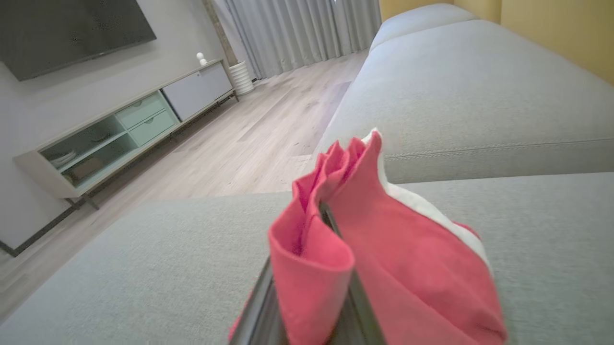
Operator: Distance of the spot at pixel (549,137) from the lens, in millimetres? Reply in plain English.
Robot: The spot at pixel (549,137) sits 333 millimeters from the camera.
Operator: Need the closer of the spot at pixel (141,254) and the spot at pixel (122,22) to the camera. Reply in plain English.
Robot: The nearer to the camera, of the spot at pixel (141,254) and the spot at pixel (122,22), is the spot at pixel (141,254).
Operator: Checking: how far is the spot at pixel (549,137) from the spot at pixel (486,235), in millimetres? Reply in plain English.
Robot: Measured point to point, the spot at pixel (549,137) and the spot at pixel (486,235) are 265 millimeters apart.
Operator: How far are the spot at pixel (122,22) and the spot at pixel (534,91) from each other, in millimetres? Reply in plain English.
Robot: distance from the spot at pixel (122,22) to the spot at pixel (534,91) is roughly 2805 millimeters
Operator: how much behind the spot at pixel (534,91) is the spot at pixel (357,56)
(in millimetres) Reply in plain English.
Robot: The range offset of the spot at pixel (357,56) beyond the spot at pixel (534,91) is 2400 millimeters.
